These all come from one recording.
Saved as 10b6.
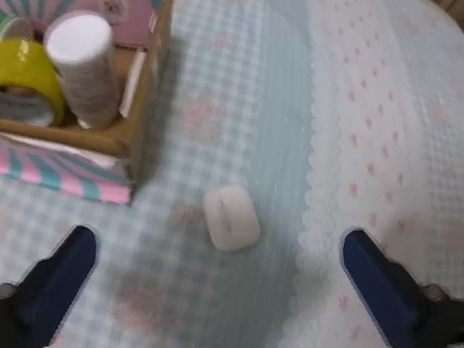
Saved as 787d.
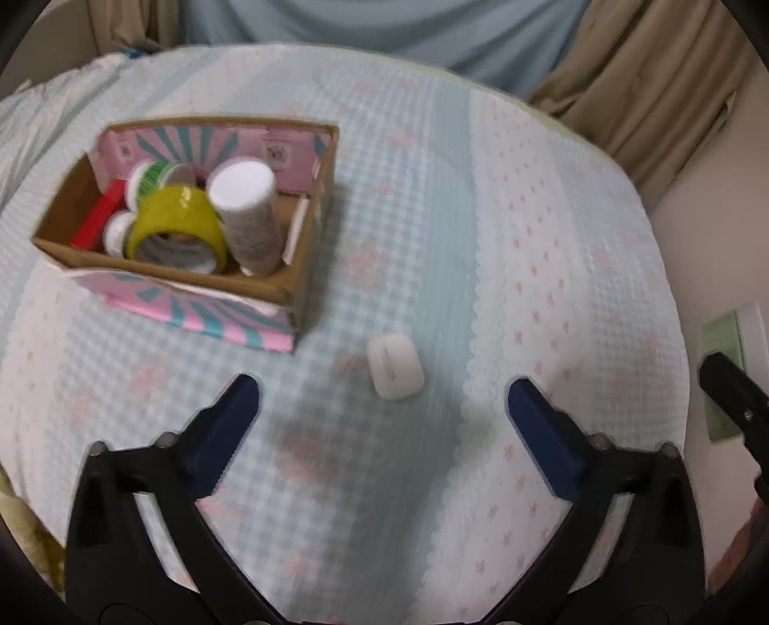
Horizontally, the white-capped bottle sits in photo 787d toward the left.
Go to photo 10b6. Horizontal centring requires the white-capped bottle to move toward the right.
